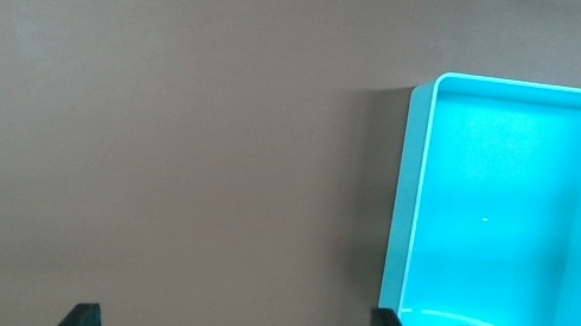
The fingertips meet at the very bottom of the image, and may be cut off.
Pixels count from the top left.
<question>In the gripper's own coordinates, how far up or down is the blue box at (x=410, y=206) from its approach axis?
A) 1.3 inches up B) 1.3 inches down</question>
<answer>B</answer>
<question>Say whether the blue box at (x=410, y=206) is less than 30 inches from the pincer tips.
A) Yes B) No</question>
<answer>A</answer>
